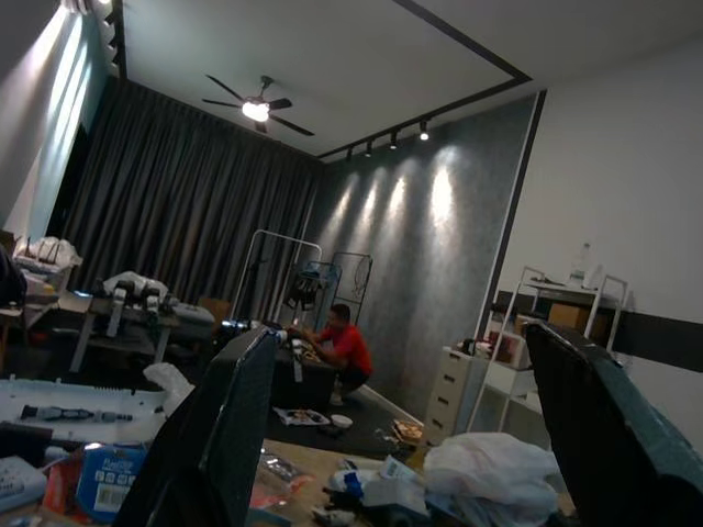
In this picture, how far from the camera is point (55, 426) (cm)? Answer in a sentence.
Point (55, 426) has a depth from the camera of 63.2 centimeters.
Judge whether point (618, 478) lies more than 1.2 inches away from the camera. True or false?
True
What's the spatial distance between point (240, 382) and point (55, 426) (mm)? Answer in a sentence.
The vector from point (240, 382) to point (55, 426) has a length of 723 millimeters.
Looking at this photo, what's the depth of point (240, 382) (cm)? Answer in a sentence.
From the viewpoint of this photo, point (240, 382) is 8.1 centimeters away.
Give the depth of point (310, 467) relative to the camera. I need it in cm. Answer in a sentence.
Relative to the camera, point (310, 467) sits at a depth of 69.9 centimeters.
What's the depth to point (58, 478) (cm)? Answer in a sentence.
Point (58, 478) has a depth from the camera of 43.6 centimeters.
